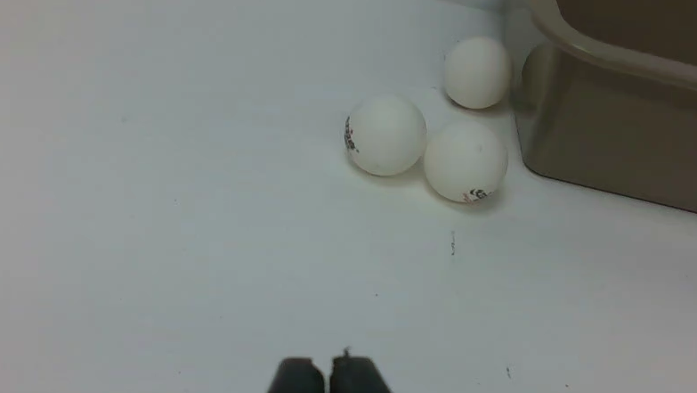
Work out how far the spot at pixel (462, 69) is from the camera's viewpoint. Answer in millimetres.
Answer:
453mm.
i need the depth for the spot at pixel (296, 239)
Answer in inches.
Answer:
13.9in from the camera.
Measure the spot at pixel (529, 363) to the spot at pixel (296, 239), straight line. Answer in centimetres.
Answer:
The distance is about 11.1cm.
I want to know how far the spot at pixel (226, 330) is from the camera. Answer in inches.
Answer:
The spot at pixel (226, 330) sits about 12.1in away.
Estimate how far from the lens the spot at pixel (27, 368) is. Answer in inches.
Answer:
10.7in or so.
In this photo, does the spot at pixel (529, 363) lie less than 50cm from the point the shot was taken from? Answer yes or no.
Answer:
yes
